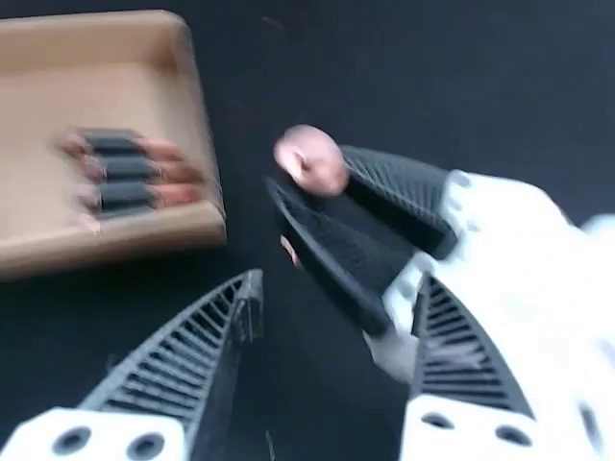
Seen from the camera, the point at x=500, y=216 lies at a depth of 147 mm.
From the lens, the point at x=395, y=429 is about 267 mm away.
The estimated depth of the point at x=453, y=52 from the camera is 406 mm.
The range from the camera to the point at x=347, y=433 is 263 mm.
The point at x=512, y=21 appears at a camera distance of 429 mm.
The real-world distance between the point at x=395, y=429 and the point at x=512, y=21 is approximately 395 mm.
